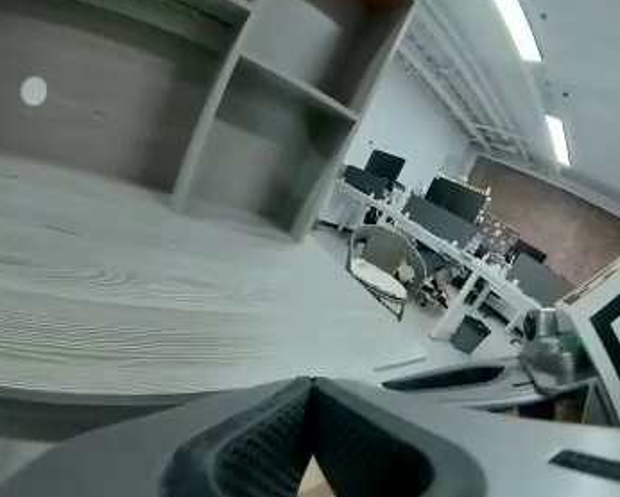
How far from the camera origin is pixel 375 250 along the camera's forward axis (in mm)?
1765

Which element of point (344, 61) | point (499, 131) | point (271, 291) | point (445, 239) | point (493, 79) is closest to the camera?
point (271, 291)

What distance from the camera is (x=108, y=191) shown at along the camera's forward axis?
36.6 cm

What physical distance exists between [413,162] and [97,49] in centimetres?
461.7

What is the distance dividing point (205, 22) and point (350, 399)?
55.2cm

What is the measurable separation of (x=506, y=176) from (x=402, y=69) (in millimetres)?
2812

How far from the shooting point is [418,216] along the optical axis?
2562mm

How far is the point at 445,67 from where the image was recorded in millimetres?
3095

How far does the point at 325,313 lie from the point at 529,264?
82.07 inches

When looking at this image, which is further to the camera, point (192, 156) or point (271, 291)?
point (192, 156)

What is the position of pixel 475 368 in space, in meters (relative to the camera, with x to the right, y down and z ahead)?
(0.118, 0.085, 0.166)

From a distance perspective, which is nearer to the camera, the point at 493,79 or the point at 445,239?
the point at 445,239

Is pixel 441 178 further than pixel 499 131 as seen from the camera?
No

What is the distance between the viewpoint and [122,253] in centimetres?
25.5

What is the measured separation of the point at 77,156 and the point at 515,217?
554.6 centimetres

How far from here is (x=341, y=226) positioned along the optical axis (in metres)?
4.090

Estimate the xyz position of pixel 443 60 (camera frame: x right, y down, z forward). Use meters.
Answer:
(1.774, -2.495, 2.947)

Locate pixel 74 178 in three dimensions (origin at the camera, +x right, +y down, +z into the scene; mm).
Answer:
(-378, -113, 343)

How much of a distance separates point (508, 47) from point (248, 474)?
3.513 metres

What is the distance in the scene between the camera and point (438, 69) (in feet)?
10.407

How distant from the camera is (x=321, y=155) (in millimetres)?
543

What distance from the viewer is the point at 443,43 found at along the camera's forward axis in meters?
2.360

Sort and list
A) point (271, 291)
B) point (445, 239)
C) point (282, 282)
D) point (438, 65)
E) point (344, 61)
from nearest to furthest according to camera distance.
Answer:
point (271, 291), point (282, 282), point (344, 61), point (445, 239), point (438, 65)
